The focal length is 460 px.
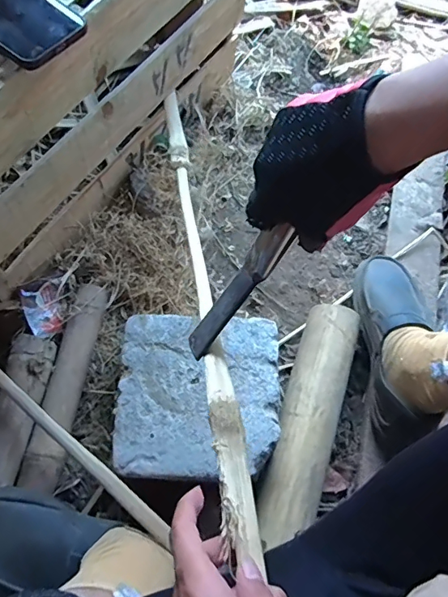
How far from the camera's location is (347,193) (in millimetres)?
319

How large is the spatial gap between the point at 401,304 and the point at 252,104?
464 mm

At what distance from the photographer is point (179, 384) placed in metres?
0.560

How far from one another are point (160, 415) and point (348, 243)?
0.440 m

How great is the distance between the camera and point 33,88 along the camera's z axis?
428mm

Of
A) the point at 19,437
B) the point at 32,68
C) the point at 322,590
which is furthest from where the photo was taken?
the point at 19,437

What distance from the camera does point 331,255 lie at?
2.544 ft

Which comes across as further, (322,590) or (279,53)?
(279,53)

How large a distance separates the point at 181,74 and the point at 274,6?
42.7 cm

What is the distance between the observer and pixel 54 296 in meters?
0.650

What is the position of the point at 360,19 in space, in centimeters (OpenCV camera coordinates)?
(28.4, -58.4, 96.6)

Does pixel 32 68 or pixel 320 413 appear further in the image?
pixel 320 413

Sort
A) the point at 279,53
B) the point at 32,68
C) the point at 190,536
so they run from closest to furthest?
1. the point at 190,536
2. the point at 32,68
3. the point at 279,53

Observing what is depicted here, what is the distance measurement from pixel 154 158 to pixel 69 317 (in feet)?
0.942

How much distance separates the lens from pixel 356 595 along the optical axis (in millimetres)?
350

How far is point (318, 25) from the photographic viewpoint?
967 mm

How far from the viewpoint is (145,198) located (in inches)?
27.85

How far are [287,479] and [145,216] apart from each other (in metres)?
0.418

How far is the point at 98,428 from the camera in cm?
63.3

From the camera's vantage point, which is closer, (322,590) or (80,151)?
(322,590)

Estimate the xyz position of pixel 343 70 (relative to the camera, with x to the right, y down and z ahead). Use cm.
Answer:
(24.6, -47.4, 95.8)

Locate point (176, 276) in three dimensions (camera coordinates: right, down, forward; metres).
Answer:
(-0.070, -0.032, 0.671)

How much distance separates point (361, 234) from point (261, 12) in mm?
542
